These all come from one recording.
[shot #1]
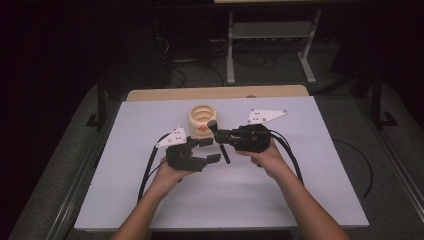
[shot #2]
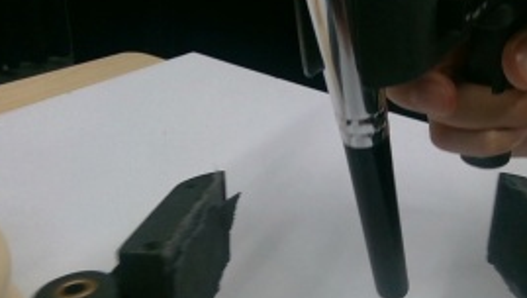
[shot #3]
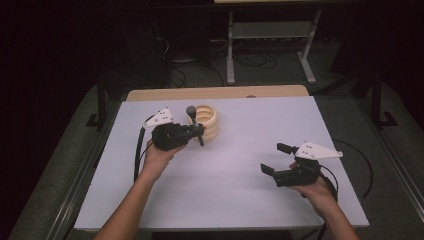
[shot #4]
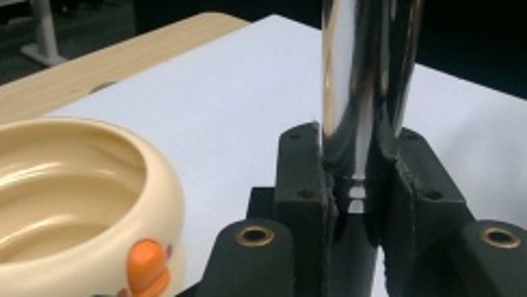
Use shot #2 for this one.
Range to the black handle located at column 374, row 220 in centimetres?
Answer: 11.8
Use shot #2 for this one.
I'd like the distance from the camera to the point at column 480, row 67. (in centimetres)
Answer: 15.7
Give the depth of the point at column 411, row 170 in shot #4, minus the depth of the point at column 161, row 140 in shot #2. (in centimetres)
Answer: -29.8
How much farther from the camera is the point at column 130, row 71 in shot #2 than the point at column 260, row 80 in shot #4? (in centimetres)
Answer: 9.8
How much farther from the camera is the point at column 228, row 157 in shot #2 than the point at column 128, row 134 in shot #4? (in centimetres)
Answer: 16.2
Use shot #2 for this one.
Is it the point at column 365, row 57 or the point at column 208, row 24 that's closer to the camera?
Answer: point at column 365, row 57
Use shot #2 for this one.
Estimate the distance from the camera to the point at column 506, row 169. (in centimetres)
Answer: 39.0
